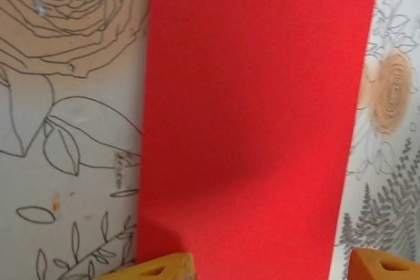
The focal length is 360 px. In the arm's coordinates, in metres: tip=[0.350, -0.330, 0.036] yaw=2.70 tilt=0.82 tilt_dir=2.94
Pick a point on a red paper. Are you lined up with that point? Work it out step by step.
Red paper: pixel (250, 98)
Spot straight below the gripper: (218, 236)
Offset right in the picture ≈ 0.014 m
Offset up in the picture ≈ 0.041 m
Picture right, in the arm's axes = (cos(yaw), sin(yaw)) = (cos(2.70), sin(2.70)) = (-0.904, 0.427)
Picture up, in the arm's axes = (-sin(yaw), cos(yaw)) = (-0.427, -0.904)
Move = offset right * picture right + offset up * picture up = 0.014 * (-0.904, 0.427) + 0.041 * (-0.427, -0.904) = (-0.030, -0.031) m
Target = tip + move = (0.350, -0.330) + (-0.030, -0.031) = (0.320, -0.361) m
Length of the move = sqrt((-0.030)^2 + (-0.031)^2) = 0.043 m
Lined up (within 0.02 m)? 0.043 >= 0.02, so no
